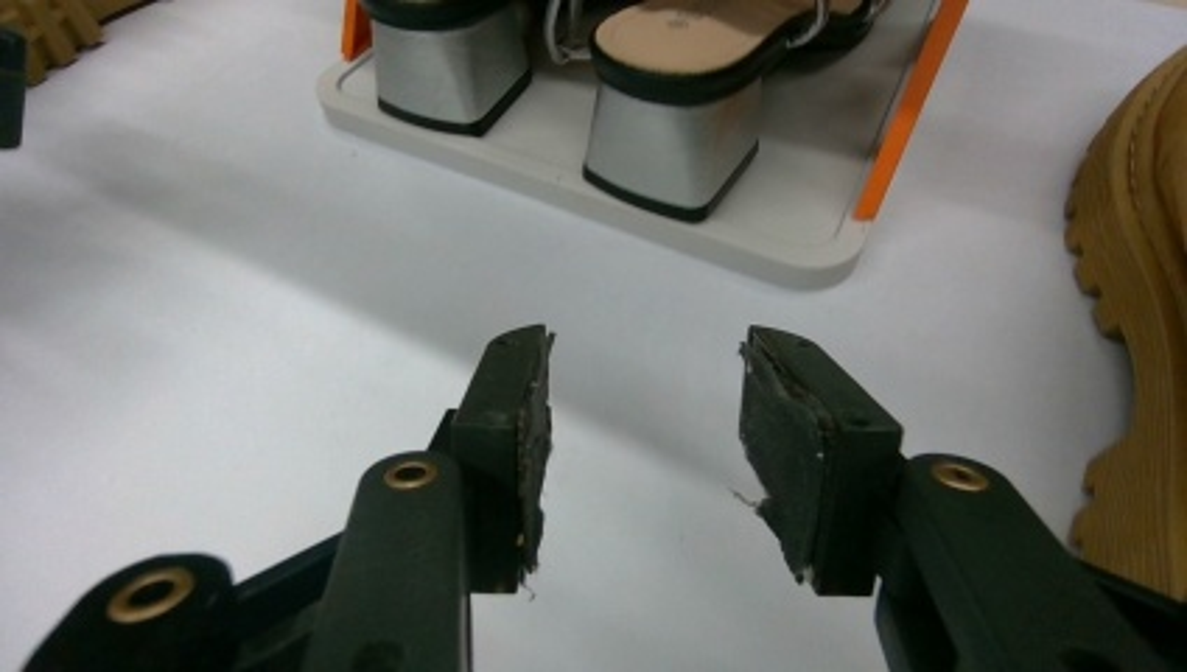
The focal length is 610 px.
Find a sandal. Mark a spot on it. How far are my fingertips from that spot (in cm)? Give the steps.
Where the fingertips would meet: pixel (640, 371), depth ~ 11.2 cm
Sandal: pixel (452, 51), depth ~ 22.5 cm
Ahead = object depth - fingertip depth = 22.5 - 11.2 = 11.3 cm
Right of the fingertips ~ -6.1 cm
Down from the fingertips ~ -11.2 cm
Distance = sqrt(ahead**2 + right**2 + down**2) = sqrt(11.3**2 + (-6.1)**2 + (-11.2)**2) = 17.0 cm
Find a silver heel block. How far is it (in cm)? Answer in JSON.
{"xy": [670, 152], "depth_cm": 19.3}
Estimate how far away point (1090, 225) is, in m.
0.203
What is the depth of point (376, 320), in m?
0.206
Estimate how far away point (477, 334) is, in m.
0.202
